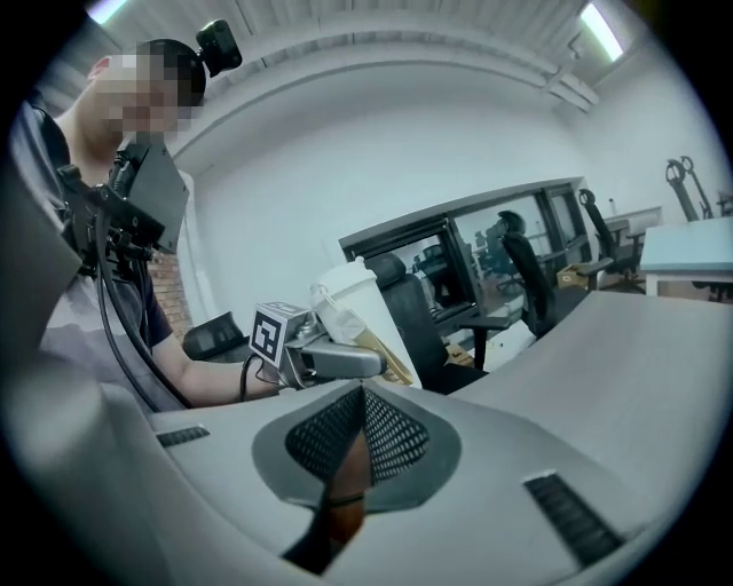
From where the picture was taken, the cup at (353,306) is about 17.9 cm away.
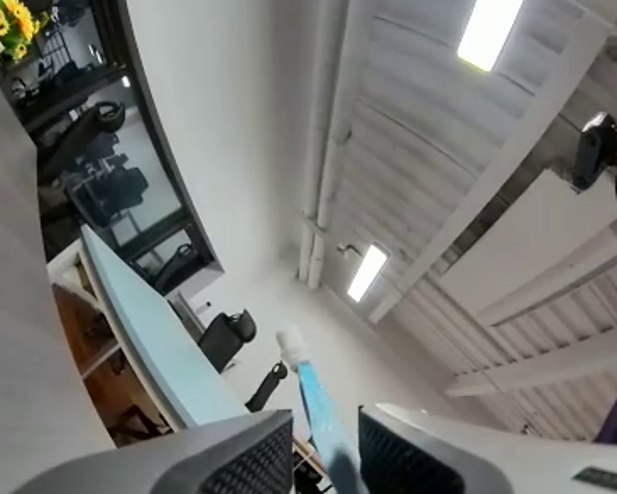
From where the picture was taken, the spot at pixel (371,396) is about 316.0 cm away.
